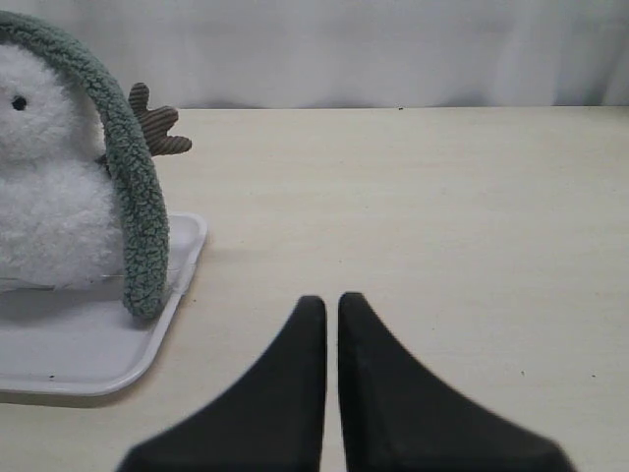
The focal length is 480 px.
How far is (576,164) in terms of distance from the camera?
58.1 centimetres

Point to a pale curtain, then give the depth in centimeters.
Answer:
(393, 49), 67.9 centimeters

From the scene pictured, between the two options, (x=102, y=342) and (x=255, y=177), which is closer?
(x=102, y=342)

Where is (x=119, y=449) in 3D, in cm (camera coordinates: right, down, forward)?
(-11.3, 13.6, 28.4)

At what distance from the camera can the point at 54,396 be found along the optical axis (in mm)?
313

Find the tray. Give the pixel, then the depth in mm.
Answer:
[59, 364], 333 mm

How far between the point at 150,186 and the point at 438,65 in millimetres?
500

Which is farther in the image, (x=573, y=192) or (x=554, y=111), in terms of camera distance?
(x=554, y=111)

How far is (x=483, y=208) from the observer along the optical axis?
500mm

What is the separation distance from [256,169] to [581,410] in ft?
1.282

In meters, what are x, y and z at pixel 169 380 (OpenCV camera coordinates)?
(-0.096, 0.109, 0.324)

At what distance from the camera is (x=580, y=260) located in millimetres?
433

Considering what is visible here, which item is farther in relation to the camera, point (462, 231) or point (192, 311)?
point (462, 231)

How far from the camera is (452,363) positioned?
33.7 centimetres

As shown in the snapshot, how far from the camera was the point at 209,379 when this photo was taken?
0.324 m

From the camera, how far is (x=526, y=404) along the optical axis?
0.311 m

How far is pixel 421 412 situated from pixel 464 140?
613 mm

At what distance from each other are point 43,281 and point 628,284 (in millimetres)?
451

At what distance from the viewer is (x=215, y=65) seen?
690 mm
